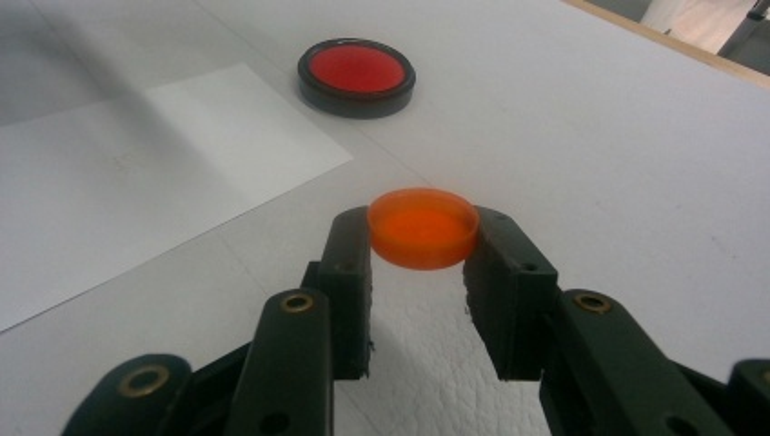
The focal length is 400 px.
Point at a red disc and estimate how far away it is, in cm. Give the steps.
Location: (356, 68)
Opposite edges: (311, 69), (404, 69)
Size in the image = 404 − 311 = 93 px
Real size ≈ 5.4 cm
Distance from the camera = focal length × real size ÷ size in the image = 400 × 5.4 ÷ 93 = 23.2 cm
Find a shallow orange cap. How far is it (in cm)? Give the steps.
Location: (424, 220)
Opposite edges: (370, 222), (474, 235)
Size in the image = √((474 − 370)² + (235 − 222)²) = 105 px
Real size ≈ 2.2 cm
Distance from the camera = focal length × real size ÷ size in the image = 400 × 2.2 ÷ 105 = 8.4 cm
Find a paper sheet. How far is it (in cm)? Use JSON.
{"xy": [131, 169], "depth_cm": 17.3}
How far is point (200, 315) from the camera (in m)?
0.134
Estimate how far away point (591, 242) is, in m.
0.178
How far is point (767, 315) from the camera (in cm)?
16.2
